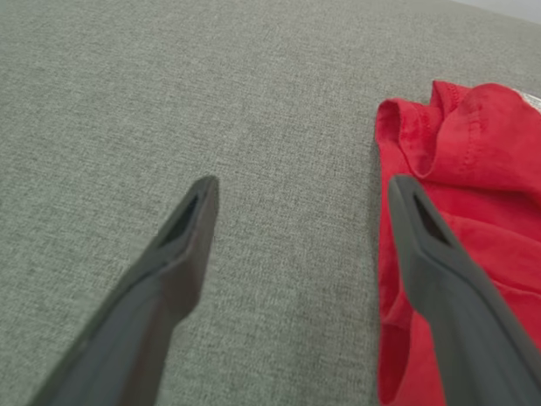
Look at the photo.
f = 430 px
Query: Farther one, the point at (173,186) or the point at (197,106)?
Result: The point at (197,106).
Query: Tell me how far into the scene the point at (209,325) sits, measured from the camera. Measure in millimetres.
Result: 151 mm.
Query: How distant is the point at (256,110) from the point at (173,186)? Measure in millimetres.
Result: 59 mm.
